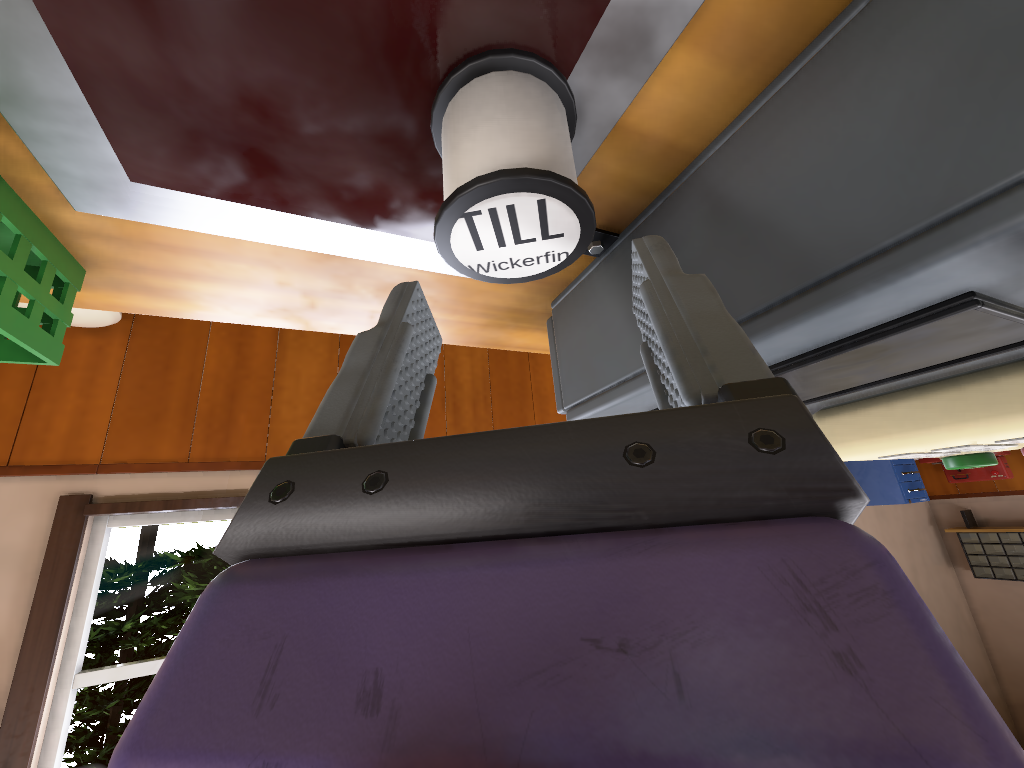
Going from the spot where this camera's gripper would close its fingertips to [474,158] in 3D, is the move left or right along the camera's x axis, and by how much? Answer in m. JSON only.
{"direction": "left", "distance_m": 0.018}

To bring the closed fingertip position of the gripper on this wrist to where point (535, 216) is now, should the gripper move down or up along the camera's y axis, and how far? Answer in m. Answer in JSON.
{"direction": "up", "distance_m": 0.024}

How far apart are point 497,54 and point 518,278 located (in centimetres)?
7.7

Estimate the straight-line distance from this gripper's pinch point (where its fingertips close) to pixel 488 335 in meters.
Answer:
0.221

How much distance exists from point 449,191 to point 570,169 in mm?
43

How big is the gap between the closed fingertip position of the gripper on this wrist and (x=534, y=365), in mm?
1882

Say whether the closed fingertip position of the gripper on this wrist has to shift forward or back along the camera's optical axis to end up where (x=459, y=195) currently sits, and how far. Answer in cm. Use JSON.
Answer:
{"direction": "back", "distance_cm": 2.2}

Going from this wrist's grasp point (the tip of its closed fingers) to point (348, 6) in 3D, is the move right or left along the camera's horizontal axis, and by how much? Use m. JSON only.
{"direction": "left", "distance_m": 0.056}

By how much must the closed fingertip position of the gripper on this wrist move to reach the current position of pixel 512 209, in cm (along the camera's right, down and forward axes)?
(-0.6, -2.5, -1.5)

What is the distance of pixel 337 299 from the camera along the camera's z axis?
0.291 m

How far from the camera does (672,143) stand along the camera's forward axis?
0.188 metres

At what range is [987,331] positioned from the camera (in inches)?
6.44

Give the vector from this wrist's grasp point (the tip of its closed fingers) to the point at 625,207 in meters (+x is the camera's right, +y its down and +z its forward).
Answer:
(0.058, -0.065, 0.076)

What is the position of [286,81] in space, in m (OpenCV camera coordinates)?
(-0.080, -0.108, 0.144)

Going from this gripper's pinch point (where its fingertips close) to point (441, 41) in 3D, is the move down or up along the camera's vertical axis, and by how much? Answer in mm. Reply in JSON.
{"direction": "up", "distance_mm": 82}

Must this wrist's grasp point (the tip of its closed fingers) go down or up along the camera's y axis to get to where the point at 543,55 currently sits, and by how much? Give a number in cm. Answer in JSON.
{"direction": "up", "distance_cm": 8.3}

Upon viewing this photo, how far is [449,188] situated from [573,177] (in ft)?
0.144

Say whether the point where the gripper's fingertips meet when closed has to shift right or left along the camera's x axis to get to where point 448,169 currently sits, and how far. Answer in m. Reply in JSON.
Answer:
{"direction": "left", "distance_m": 0.029}

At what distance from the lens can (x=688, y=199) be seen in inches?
7.80

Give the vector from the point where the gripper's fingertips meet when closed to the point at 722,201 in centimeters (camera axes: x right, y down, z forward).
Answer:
(8.8, -4.8, 3.1)
